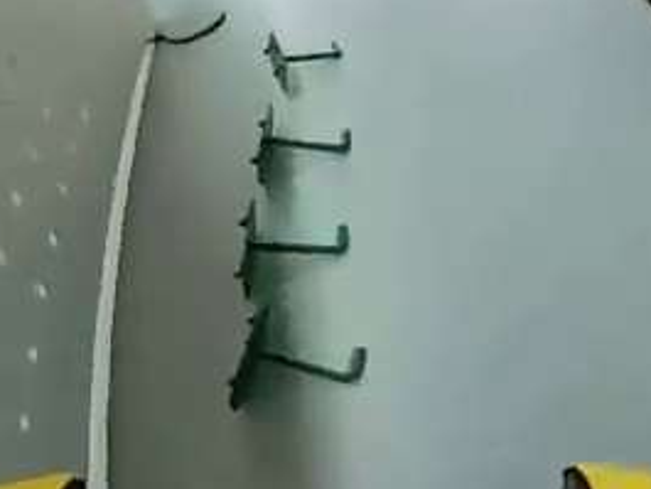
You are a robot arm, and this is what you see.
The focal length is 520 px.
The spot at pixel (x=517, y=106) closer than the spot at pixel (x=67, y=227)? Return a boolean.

false

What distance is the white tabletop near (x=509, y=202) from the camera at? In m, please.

0.218

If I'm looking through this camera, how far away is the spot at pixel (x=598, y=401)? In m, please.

0.163

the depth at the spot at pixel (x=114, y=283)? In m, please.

0.234

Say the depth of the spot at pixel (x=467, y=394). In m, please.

0.176

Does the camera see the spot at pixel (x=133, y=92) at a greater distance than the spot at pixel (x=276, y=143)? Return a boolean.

true

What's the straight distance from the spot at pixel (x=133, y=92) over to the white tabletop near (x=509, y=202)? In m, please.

0.239

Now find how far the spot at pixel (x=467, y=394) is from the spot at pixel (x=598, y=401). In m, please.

0.049

